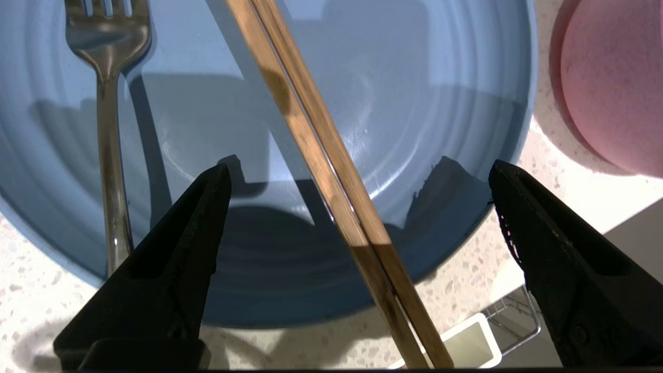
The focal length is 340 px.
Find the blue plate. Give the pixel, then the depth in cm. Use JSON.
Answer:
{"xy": [417, 101], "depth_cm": 14.6}

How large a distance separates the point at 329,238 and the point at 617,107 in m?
0.127

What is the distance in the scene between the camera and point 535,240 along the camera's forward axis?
0.095 meters

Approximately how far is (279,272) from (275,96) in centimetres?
6.6

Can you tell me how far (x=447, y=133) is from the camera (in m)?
0.144

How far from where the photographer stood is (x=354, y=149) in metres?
0.143

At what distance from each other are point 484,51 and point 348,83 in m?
0.057

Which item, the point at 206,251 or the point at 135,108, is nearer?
the point at 206,251

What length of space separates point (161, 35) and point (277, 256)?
9.7 centimetres

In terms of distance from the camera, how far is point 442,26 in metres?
0.146

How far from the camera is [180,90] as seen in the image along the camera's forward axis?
13.4 centimetres

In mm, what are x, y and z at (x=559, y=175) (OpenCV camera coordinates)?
(112, -5, 168)

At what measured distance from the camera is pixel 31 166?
0.113 metres

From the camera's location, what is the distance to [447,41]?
0.477 ft

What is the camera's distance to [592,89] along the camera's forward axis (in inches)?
5.68

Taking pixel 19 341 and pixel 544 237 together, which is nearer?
pixel 544 237

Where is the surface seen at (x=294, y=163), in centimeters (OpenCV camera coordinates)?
(-1.5, -0.9, 14.0)

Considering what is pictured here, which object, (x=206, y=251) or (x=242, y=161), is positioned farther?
(x=242, y=161)
